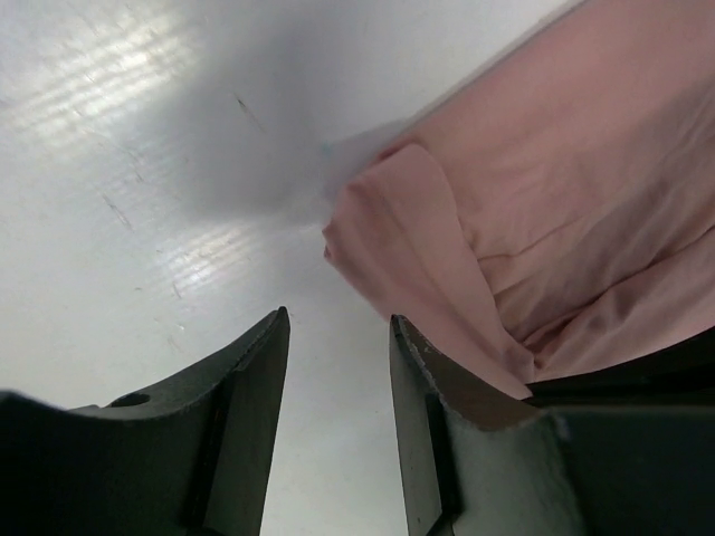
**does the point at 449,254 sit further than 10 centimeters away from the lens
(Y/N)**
Y.

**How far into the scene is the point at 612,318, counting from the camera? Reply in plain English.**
It's 26.6 centimeters away.

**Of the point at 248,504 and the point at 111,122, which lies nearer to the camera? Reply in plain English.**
the point at 248,504

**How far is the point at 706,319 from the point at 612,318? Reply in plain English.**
Around 7.6 centimeters.

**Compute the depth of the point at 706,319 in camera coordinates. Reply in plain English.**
Estimated at 28.4 centimeters.

